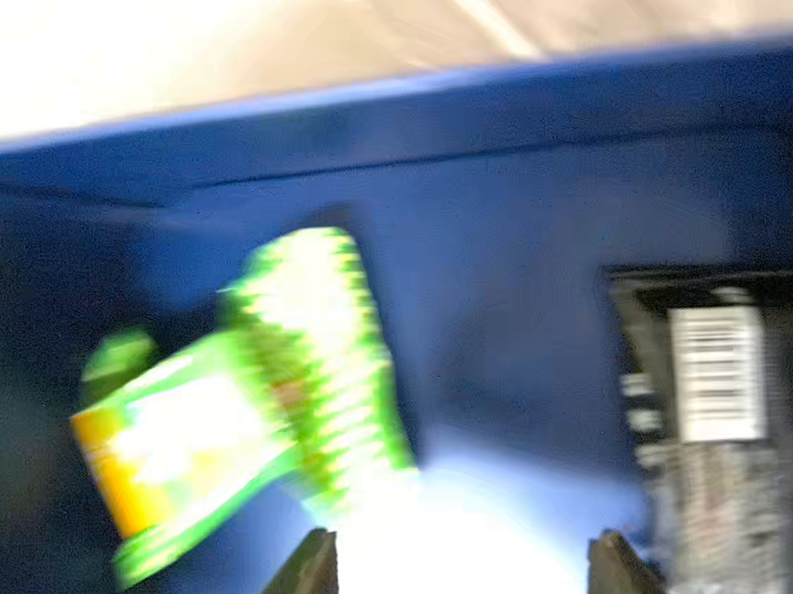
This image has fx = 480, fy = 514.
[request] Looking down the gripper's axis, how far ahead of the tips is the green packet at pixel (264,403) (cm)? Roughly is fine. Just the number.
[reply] 3
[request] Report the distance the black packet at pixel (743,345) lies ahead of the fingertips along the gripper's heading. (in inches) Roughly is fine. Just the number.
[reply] 1
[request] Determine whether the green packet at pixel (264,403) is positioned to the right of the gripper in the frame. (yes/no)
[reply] no
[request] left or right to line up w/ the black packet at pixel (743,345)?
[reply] right
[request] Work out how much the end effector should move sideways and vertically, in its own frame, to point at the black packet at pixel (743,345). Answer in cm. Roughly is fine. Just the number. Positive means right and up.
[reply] (6, 3)
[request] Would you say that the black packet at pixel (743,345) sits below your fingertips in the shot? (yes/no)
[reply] no
